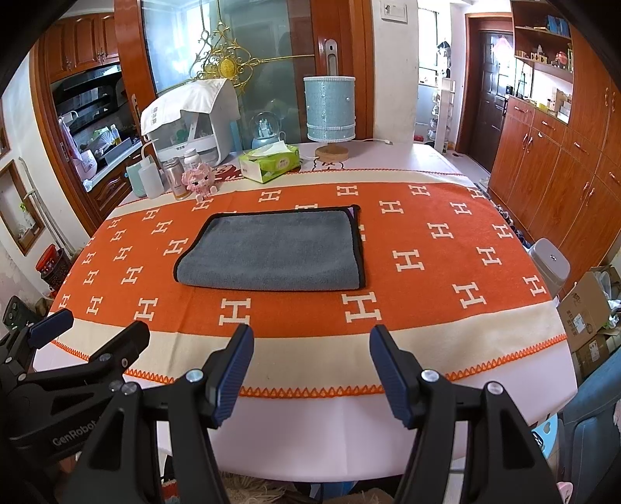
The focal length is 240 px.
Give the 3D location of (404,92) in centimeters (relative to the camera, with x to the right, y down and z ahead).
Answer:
(32.2, -60.3, 61.0)

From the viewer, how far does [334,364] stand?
0.869 ft

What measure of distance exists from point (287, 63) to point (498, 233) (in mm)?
808

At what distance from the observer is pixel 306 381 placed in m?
0.253

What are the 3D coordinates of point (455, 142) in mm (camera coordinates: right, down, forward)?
(2032, -1762, 2558)

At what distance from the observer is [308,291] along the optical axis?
0.338 metres

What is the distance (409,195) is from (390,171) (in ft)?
0.408

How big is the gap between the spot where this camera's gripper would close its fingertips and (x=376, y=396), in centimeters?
16.8

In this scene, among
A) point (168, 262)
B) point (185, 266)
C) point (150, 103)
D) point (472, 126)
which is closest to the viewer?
point (185, 266)

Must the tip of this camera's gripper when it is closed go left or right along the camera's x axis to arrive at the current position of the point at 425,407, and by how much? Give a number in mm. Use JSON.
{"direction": "right", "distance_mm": 41}

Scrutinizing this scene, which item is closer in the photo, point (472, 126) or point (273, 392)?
point (273, 392)

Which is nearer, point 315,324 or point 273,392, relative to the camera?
point 273,392

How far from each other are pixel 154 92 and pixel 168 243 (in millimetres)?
697

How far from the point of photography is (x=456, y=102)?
209.6 cm

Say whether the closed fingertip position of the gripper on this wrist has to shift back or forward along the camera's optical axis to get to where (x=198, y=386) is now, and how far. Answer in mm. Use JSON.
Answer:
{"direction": "back", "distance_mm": 52}

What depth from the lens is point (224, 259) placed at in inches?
14.98

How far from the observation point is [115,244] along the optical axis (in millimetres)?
471

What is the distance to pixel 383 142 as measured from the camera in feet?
2.438

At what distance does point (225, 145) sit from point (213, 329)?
2.117ft

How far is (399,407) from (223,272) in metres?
0.320

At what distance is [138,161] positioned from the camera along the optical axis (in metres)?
0.550

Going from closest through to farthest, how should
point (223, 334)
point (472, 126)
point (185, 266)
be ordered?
point (223, 334) → point (185, 266) → point (472, 126)

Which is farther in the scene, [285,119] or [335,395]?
[285,119]

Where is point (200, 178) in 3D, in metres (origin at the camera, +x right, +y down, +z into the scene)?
(-0.278, -0.220, 0.518)

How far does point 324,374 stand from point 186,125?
78.7cm

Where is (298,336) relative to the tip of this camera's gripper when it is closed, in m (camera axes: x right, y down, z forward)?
(-0.018, 0.052, 0.164)

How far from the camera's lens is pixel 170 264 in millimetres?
400
